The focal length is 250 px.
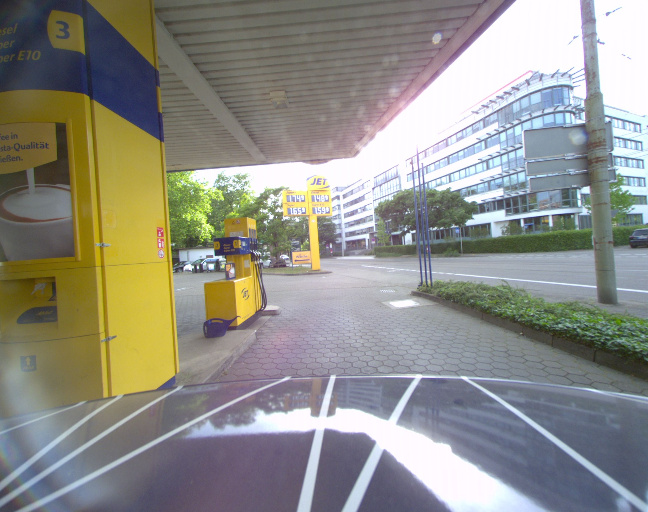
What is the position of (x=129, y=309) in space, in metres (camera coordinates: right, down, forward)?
(-1.71, 0.47, 2.34)

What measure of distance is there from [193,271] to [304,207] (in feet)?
50.2

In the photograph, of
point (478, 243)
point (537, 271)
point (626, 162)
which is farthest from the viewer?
point (626, 162)

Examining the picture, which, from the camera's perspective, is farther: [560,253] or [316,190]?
[560,253]

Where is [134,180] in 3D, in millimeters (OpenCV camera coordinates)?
(-1786, -716, 2463)

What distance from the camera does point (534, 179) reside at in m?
5.97

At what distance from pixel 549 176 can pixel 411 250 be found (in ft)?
121

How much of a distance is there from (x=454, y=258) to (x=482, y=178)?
18.4 meters

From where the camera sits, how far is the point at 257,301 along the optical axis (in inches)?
239

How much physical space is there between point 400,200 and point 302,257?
1701cm

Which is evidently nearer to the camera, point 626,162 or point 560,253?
point 560,253

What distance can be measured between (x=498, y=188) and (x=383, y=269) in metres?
26.6

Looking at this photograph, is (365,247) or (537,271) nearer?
(537,271)

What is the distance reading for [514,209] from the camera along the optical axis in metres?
36.6

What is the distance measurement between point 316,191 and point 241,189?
4210 cm

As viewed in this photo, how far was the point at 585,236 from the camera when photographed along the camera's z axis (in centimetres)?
2245

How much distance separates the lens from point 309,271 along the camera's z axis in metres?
20.8

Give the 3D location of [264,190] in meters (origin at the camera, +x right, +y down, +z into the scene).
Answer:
(-6.21, -7.02, 27.22)

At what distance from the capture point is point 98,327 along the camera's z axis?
2049 mm

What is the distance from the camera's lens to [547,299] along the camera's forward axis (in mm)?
7249

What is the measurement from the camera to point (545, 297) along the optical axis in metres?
7.72

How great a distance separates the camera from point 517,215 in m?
32.7

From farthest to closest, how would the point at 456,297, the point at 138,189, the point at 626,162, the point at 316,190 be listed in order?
the point at 626,162, the point at 316,190, the point at 456,297, the point at 138,189
